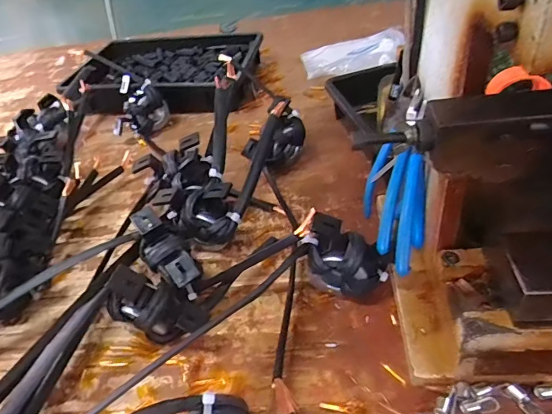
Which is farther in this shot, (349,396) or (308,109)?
(308,109)

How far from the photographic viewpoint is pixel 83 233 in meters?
0.59

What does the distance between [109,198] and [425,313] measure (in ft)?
1.55

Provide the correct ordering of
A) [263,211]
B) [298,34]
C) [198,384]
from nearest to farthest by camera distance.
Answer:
[198,384] → [263,211] → [298,34]

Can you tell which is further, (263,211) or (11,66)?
(11,66)

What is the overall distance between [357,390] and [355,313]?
0.255 feet

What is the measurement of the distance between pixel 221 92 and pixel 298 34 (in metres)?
0.51

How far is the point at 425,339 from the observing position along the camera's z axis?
389 mm

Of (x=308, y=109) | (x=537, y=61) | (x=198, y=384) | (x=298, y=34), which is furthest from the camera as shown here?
(x=298, y=34)

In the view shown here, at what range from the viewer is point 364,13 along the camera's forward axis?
1.09 meters

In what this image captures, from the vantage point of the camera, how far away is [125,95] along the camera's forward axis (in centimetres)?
74.0

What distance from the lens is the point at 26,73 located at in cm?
108.2

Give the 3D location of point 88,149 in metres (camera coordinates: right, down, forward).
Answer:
(-0.333, -0.102, 0.760)

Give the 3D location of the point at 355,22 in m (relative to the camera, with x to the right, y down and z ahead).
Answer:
(0.196, -0.456, 1.057)

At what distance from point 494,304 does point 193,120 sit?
59.1 cm

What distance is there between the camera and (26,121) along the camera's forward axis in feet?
2.27

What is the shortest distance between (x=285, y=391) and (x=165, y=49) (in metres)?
0.84

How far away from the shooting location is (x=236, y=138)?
0.73m

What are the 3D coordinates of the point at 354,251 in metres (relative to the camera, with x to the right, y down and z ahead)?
(0.078, 0.044, 0.421)

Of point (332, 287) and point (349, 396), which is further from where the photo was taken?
point (332, 287)

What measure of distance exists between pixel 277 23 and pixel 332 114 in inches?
19.52

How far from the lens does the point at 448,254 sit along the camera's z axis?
377mm

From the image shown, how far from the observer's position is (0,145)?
636 mm
